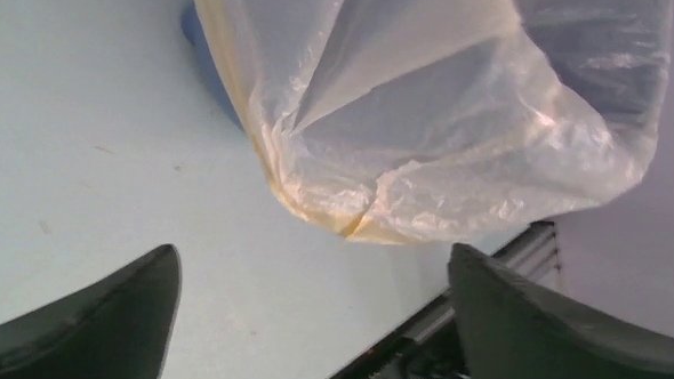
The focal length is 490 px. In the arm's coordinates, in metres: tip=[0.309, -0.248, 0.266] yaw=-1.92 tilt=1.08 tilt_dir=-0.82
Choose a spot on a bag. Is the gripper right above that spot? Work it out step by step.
Bag: pixel (442, 57)
Spot straight below the gripper: (84, 230)
Gap right in the image ≈ 0.068 m
Gap up in the image ≈ 0.075 m
Image right, in the arm's axes = (cos(yaw), sin(yaw)) = (cos(-1.92), sin(-1.92)) = (-0.342, -0.940)
Image up, in the arm's axes = (-sin(yaw), cos(yaw)) = (0.940, -0.342)
Move = gap right · image right + gap up · image up = 0.068 · (-0.342, -0.940) + 0.075 · (0.940, -0.342) = (0.047, -0.090) m
Goal = tip + move = (0.309, -0.248) + (0.047, -0.090) = (0.356, -0.338) m
Distance to move = √(0.047² + (-0.090)²) = 0.102 m
Lined up (within 0.02 m)? 0.102 ≥ 0.02, so no
